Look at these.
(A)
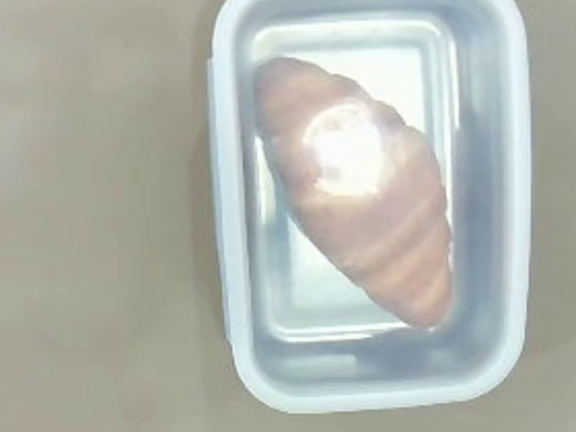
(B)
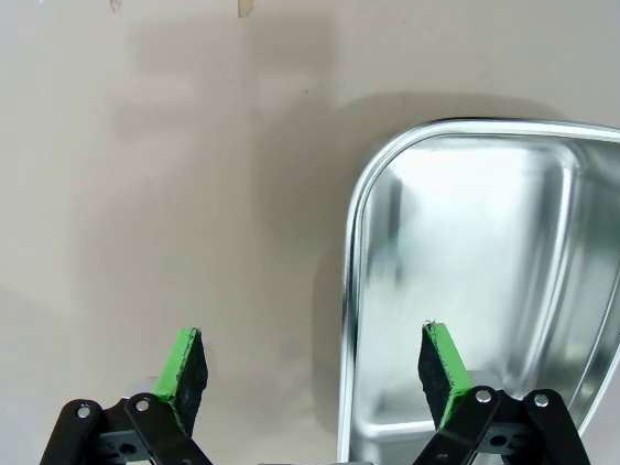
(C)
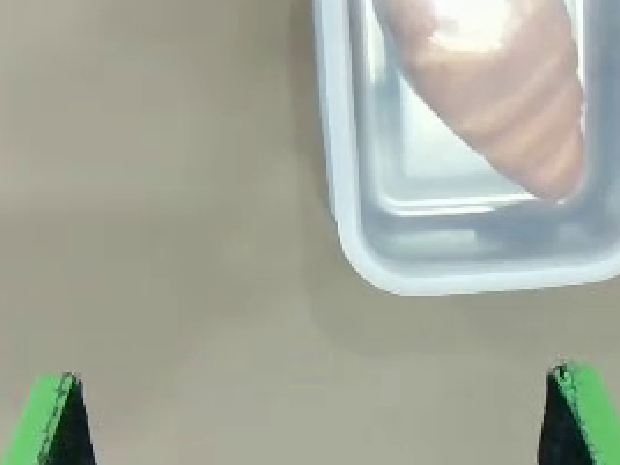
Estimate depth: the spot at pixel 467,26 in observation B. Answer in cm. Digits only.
14
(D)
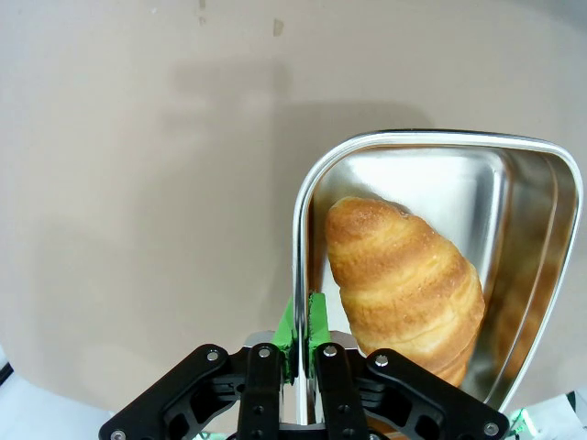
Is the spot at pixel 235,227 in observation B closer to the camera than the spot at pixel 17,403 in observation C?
yes
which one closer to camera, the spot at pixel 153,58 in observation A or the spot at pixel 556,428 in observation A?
spot at pixel 153,58 in observation A
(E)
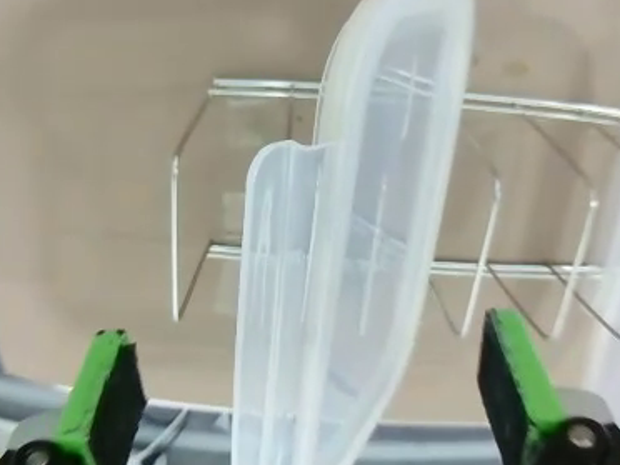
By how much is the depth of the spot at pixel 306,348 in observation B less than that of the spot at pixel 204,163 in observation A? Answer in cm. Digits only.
18
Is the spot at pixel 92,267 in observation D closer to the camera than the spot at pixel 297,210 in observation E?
no
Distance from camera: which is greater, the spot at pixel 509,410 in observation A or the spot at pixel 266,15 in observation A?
spot at pixel 509,410 in observation A
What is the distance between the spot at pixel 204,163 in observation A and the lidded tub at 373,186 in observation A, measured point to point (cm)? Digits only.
9
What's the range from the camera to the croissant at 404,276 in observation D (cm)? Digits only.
15
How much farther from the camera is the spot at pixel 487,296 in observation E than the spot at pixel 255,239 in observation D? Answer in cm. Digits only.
8
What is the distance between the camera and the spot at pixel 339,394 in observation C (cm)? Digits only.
42
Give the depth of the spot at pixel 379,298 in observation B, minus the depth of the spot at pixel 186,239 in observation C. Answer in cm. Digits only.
-21
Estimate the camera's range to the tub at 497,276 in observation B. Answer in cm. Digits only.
17
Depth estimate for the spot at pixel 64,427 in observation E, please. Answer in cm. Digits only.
10
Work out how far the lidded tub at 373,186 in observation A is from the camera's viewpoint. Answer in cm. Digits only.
32
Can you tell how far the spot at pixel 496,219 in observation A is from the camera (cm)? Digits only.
36
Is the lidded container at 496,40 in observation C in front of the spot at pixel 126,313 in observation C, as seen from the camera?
yes
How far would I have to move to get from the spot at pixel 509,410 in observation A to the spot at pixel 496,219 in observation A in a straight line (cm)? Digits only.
12
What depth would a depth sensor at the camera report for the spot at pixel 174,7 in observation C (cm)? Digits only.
35
